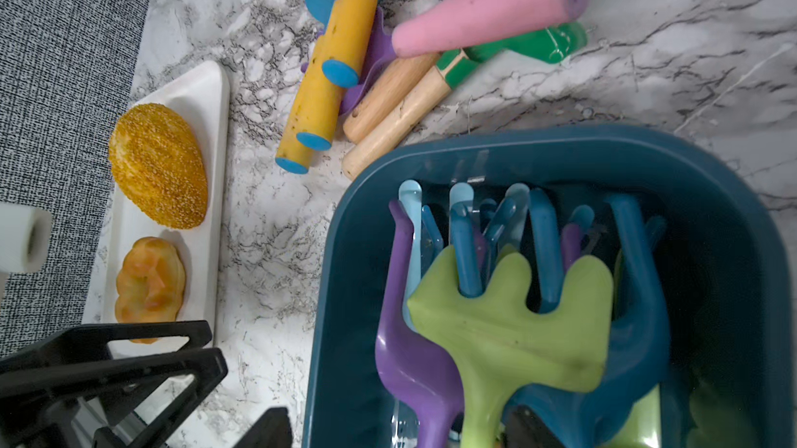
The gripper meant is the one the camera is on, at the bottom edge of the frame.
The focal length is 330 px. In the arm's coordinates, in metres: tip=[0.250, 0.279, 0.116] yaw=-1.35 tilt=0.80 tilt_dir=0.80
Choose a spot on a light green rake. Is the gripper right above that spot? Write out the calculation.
Light green rake: at (513, 334)
Where the gripper would land: (453, 394)
Gap right in the picture ≈ 0.027 m
Gap up in the picture ≈ 0.025 m
Picture right, in the arm's axes = (cos(yaw), sin(yaw)) = (cos(-1.35), sin(-1.35)) = (0.219, -0.976)
Picture up, in the arm's axes = (-sin(yaw), cos(yaw)) = (0.976, 0.219)
Move = gap right · picture right + gap up · picture up = 0.027 · (0.219, -0.976) + 0.025 · (0.976, 0.219) = (0.030, -0.021) m
New position = tip + move = (0.250, 0.279) + (0.030, -0.021) = (0.280, 0.258) m
Length of the move = √(0.030² + (-0.021)²) = 0.037 m
Lined up (within 0.02 m)? 0.037 ≥ 0.02, so no
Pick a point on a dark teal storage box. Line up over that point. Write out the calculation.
Dark teal storage box: at (346, 313)
Where the gripper would land: (453, 394)
Gap right in the picture ≈ -0.066 m
Gap up in the picture ≈ 0.030 m
Picture right, in the arm's axes = (cos(yaw), sin(yaw)) = (cos(-1.35), sin(-1.35)) = (0.219, -0.976)
Picture up, in the arm's axes = (-sin(yaw), cos(yaw)) = (0.976, 0.219)
Move = gap right · picture right + gap up · picture up = -0.066 · (0.219, -0.976) + 0.030 · (0.976, 0.219) = (0.015, 0.071) m
New position = tip + move = (0.250, 0.279) + (0.015, 0.071) = (0.265, 0.350) m
Length of the move = √(0.015² + 0.071²) = 0.073 m
Lined up already (within 0.02 m)? 0.073 ≥ 0.02, so no
